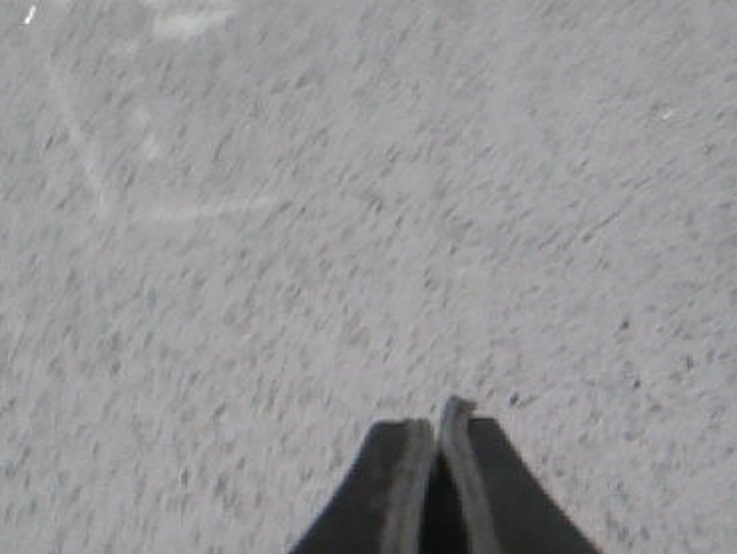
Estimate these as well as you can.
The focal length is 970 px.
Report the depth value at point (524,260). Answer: about 28.6 centimeters
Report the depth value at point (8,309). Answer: about 28.2 centimeters
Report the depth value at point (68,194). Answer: about 31.0 centimeters
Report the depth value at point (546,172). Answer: about 30.8 centimeters
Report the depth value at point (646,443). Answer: about 24.6 centimeters
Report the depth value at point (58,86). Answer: about 34.3 centimeters
